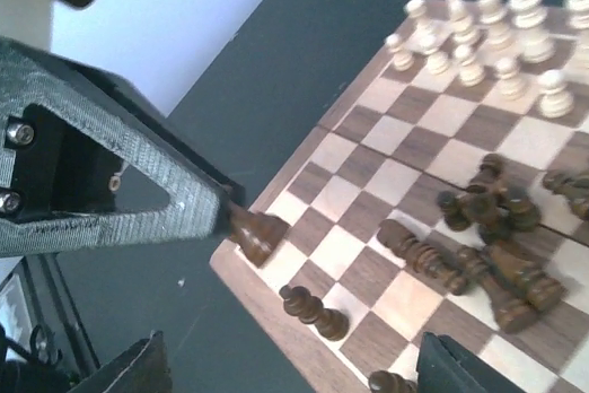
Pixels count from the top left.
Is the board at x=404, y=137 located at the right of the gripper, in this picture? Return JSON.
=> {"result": true}
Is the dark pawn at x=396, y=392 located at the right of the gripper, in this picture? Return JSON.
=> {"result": true}
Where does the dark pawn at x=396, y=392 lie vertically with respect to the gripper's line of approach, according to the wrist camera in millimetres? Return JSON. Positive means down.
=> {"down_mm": 85}
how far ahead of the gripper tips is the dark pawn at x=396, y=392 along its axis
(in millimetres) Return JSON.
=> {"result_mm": 67}
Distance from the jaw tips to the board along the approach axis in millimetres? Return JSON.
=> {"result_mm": 226}
